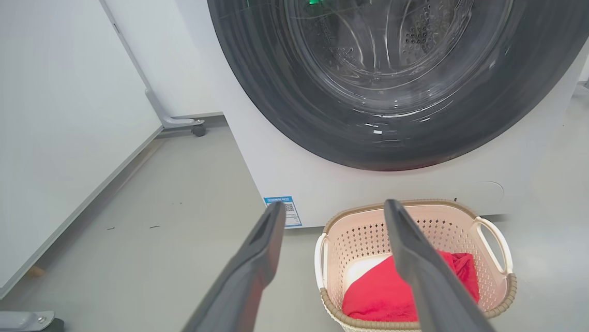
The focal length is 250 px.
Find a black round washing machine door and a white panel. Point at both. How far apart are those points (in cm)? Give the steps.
Black round washing machine door: pixel (289, 111), depth: about 37.5 cm
White panel: pixel (66, 111), depth: about 65.4 cm
Gap across the image: about 66.1 cm
Depth gap = 65.4 - 37.5 = 27.9 cm
Distance = sqrt(gap across the image^2 + depth gap^2) = sqrt(66.1^2 + 27.9^2) = 71.7 cm
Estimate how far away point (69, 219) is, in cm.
63.4
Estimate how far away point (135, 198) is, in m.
0.798
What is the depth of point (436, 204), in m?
0.454
